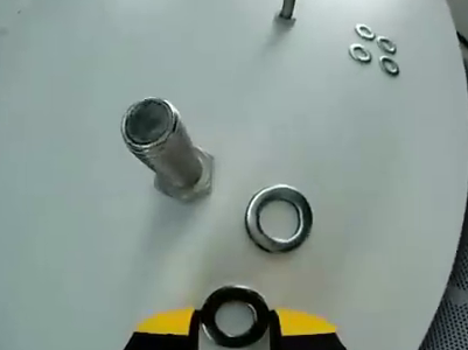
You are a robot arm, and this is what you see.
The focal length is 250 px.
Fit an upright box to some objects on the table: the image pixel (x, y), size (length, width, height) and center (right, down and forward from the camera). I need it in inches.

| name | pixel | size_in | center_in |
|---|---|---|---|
| large metal bolt | [153, 130] | [0.9, 0.8, 2.6] | [-0.9, -0.2, 4.0] |

